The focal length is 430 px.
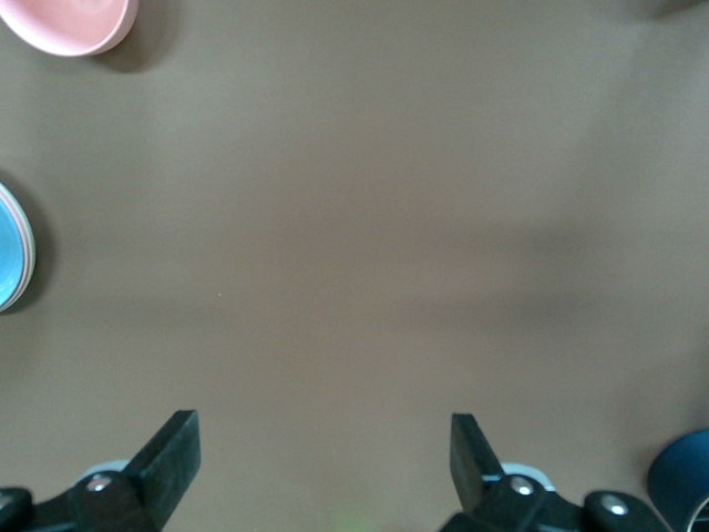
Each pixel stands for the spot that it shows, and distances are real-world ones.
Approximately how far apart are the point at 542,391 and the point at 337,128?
0.418 metres

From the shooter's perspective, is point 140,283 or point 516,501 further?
point 140,283

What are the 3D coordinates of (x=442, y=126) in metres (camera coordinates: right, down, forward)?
(0.093, -0.154, 0.468)

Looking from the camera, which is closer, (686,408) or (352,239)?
(352,239)

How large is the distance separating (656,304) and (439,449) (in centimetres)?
33.1

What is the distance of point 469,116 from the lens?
1.523 feet

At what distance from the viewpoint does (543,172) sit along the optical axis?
0.478 m

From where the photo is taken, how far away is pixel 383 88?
18.08 inches

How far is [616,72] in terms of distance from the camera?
1.467ft

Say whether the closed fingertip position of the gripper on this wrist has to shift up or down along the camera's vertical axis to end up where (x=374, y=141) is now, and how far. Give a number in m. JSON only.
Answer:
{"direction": "up", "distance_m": 0.200}

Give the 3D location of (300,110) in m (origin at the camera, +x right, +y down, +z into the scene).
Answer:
(-0.062, -0.172, 0.469)

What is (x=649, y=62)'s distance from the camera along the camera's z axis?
1.455ft

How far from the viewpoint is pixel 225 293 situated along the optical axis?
1.743 ft

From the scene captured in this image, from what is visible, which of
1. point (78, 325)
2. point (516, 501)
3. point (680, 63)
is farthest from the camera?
point (78, 325)

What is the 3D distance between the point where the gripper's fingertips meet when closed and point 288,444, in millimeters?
473

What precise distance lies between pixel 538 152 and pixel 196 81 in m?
0.383

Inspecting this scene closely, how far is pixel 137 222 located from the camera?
51.0cm

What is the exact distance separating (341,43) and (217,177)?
0.200 m

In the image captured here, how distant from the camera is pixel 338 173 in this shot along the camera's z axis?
48.6cm

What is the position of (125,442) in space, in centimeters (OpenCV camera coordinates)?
(-32.7, 24.7, 60.0)

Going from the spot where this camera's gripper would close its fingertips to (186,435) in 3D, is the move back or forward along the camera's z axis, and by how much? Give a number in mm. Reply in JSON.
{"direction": "back", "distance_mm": 25}

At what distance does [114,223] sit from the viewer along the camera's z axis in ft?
1.679

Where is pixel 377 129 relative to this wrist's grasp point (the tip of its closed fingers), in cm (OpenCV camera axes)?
(3.3, -21.2, 30.7)

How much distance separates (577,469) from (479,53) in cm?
55.1

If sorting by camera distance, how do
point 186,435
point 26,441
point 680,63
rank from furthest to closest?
point 26,441 > point 680,63 > point 186,435

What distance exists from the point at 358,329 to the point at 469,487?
0.415 m
